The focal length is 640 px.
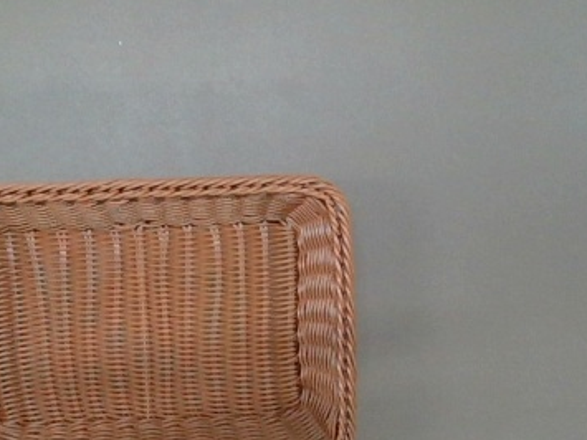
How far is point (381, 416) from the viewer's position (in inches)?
23.07

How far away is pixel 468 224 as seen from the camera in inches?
23.36

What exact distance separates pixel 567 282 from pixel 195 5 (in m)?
0.411

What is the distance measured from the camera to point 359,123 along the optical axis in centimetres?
57.5

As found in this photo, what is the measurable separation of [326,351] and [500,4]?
334mm

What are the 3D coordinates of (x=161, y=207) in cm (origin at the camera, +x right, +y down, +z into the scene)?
(-10.8, -1.0, 51.7)

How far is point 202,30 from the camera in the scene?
1.807 ft

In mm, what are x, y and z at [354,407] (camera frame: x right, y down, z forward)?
(49, 152, 515)

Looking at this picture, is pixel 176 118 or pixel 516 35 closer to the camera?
pixel 176 118

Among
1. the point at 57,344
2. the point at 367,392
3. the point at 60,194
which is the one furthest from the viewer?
the point at 367,392

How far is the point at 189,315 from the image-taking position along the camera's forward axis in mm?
553

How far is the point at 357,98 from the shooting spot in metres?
0.574

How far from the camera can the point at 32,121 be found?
20.84 inches

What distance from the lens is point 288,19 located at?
0.562 m

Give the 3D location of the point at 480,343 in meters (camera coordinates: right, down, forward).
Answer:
(0.168, 0.113, 0.599)

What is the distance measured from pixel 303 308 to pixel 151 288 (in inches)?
5.27

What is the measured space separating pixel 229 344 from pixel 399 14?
0.321 meters

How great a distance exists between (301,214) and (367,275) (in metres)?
0.086

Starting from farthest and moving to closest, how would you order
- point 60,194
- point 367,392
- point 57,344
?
point 367,392 → point 57,344 → point 60,194

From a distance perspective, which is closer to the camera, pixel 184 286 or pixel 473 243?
pixel 184 286

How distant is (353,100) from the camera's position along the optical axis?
1.881 ft

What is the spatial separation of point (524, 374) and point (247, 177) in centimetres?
31.9
